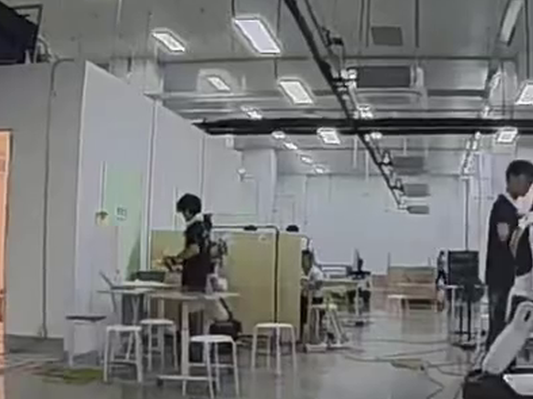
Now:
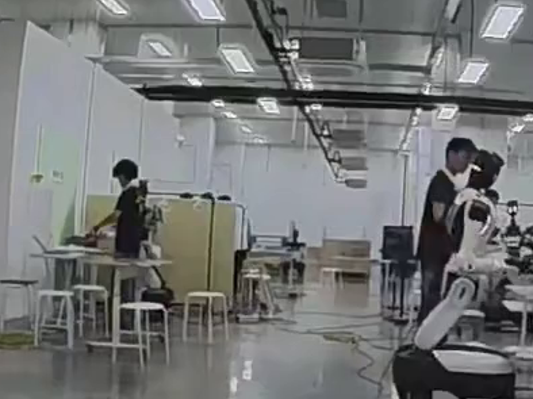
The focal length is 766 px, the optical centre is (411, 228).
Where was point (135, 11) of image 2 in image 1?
[192, 47]
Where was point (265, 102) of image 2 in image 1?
[325, 132]
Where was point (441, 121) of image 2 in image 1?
[501, 144]
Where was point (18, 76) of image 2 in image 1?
[79, 115]
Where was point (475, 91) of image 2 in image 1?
out of view
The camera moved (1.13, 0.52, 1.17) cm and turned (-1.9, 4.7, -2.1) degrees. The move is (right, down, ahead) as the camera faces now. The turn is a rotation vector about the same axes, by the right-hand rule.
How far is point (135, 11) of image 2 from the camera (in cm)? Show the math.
Match in image 1: (192, 47)
Lens distortion: too large to triangulate
Depth by eye ≈ 767.1 cm
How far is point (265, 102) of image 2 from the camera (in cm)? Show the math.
Match in image 1: (325, 132)
Lens distortion: small
With the camera's turn undone = (325, 132) rotated by (1.9, -4.7, 2.1) degrees = (264, 100)
Shift in y = 100 - 102 = -2 px, too small to triangulate
Depth by eye ≈ 780.5 cm
